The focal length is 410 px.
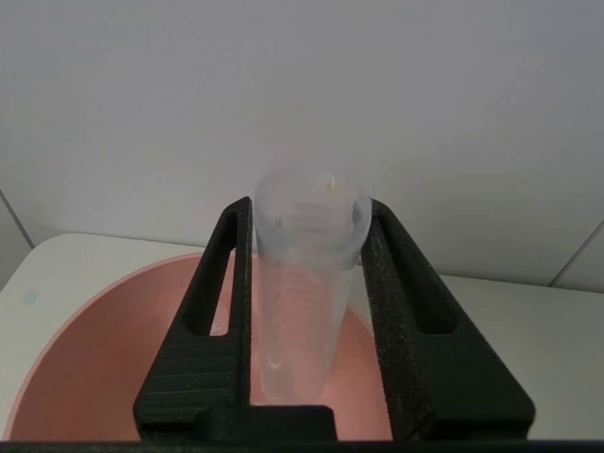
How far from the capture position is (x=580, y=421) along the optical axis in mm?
239

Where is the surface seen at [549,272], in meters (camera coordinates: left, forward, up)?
(-0.175, 0.301, -0.032)

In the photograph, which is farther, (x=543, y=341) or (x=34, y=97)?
(x=543, y=341)

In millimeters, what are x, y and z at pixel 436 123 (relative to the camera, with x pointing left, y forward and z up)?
(-71, 221, 55)

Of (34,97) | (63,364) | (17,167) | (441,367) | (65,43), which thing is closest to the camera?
(441,367)

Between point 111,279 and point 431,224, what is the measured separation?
0.224 m

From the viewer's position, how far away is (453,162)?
23.9 cm

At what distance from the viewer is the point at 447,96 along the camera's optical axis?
0.210 meters

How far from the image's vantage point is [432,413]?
0.064m

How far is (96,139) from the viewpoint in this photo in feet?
0.776

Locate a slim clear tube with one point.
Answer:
(301, 302)

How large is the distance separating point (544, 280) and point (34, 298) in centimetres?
36.2

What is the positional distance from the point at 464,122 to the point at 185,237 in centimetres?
20.0

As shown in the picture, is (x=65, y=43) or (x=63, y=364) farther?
(x=65, y=43)

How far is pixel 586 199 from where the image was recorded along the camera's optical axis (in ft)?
0.827

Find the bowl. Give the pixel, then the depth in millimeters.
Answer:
[92, 352], 181 millimeters

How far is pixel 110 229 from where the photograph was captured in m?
0.297

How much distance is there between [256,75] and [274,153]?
1.94 inches

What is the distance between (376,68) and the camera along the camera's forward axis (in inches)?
7.89
